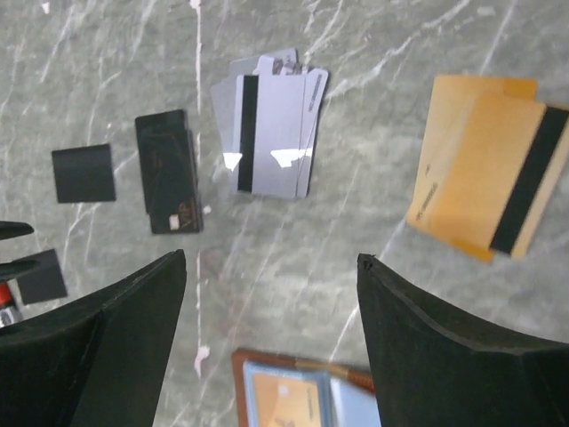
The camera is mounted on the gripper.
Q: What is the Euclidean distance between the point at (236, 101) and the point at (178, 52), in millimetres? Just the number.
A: 71
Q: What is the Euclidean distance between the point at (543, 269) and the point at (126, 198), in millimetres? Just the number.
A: 325
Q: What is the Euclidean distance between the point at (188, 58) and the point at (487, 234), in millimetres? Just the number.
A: 250
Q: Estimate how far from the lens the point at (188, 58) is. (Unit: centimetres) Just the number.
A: 30.4
